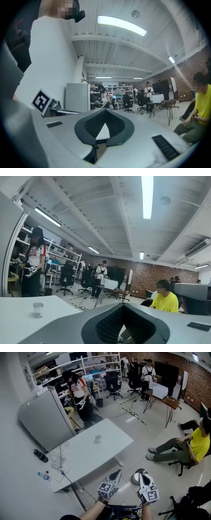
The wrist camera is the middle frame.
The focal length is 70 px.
Operator: Measure how far the surface at (171, 206) and the surface at (71, 284) are from each other.
Robot: 4.0 m
Operator: how much farther is the surface at (140, 283) compared to the surface at (56, 293)
Robot: 1.9 m
Operator: What's the z-distance of the surface at (185, 264) from the camera?
Robot: 3.0 m
Operator: How long would a straight line from the surface at (140, 283) to the surface at (185, 264) be?
Robot: 3.5 m
Operator: Give the 3D distance separating the surface at (153, 268) and the surface at (121, 227).
Robot: 3.6 m
Operator: How far is the surface at (71, 284) from me, looking through this camera?
Robot: 2.9 m
Operator: The surface at (153, 268) or the surface at (121, 227): which one is farther away from the camera?
Robot: the surface at (153, 268)
